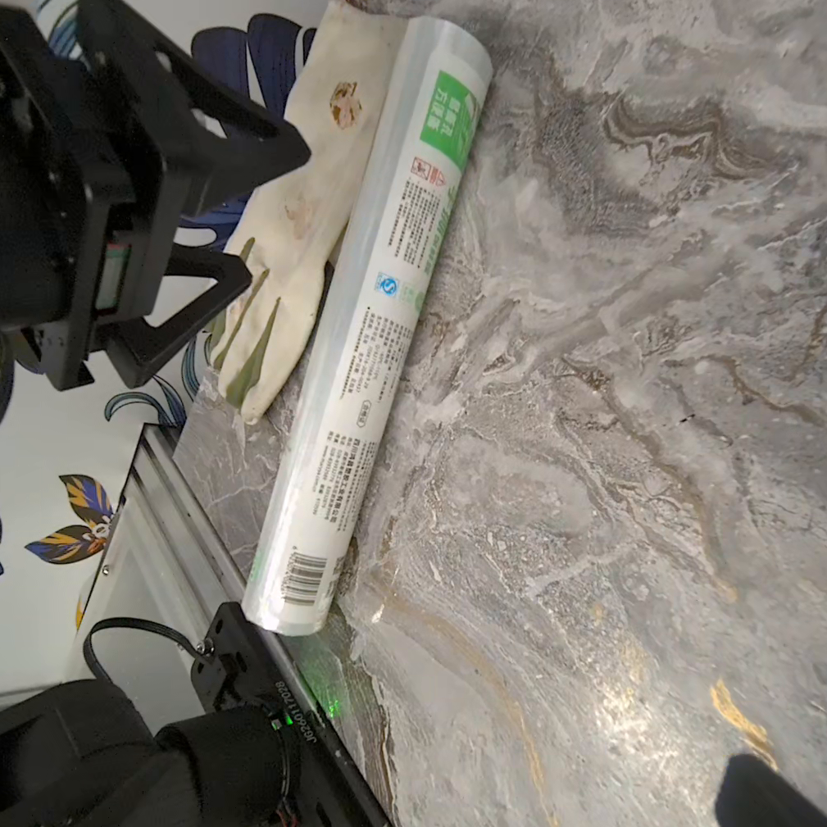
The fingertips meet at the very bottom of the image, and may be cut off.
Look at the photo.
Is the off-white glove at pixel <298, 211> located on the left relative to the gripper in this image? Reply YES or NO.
YES
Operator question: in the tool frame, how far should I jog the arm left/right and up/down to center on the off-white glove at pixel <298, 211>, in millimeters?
left 120 and up 72
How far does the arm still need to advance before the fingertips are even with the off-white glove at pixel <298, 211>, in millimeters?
359
